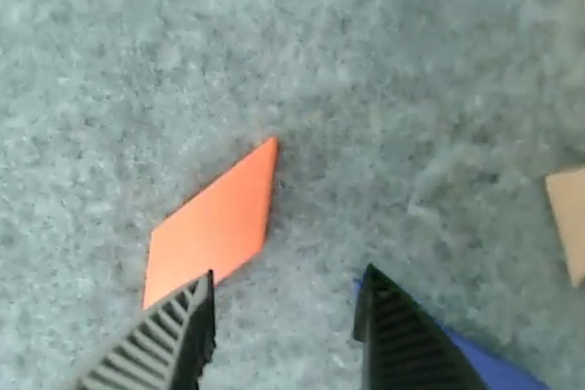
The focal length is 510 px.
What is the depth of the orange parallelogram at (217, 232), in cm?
16.0
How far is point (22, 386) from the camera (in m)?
0.176
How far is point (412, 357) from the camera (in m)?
0.096
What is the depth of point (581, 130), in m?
0.156
